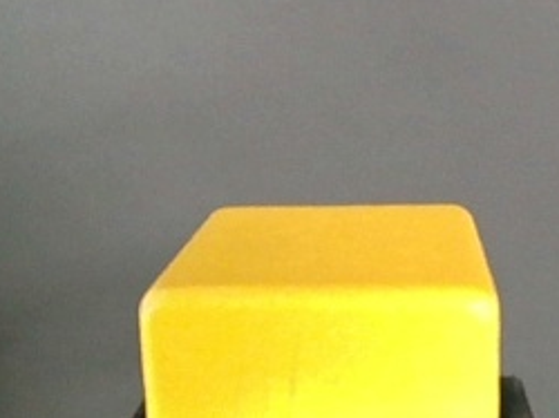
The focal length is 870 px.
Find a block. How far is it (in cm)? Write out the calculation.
Position in the image: (323, 338)
Edge pixels: (148, 409), (497, 409)
Span in the image = 497 - 148 = 349 px
True span ≈ 5.0 cm
Depth = focal length * true span / span in the image = 870 * 5.0 / 349 = 12.5 cm
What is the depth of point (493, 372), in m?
0.122
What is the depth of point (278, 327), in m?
0.122
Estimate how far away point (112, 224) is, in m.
0.609
